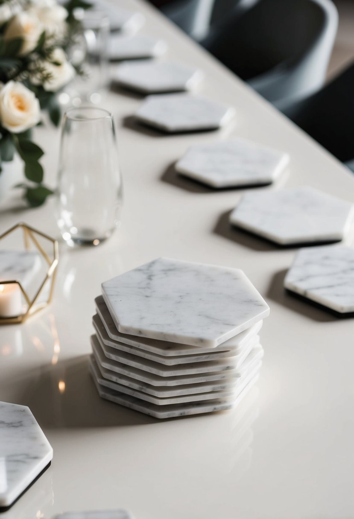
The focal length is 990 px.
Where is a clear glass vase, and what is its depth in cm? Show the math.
Position in the image: (89, 177)
Opposite edges: (88, 244), (89, 107)
Size in pixels = sqrt((89 - 88)^2 + (244 - 107)^2) = 137 px
Real size ≈ 11.8 cm
Depth = focal length * real size / size in pixels = 990 * 11.8 / 137 = 85.3 cm
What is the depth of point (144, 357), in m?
0.675
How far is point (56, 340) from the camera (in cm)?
75.7
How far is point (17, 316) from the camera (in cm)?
77.5
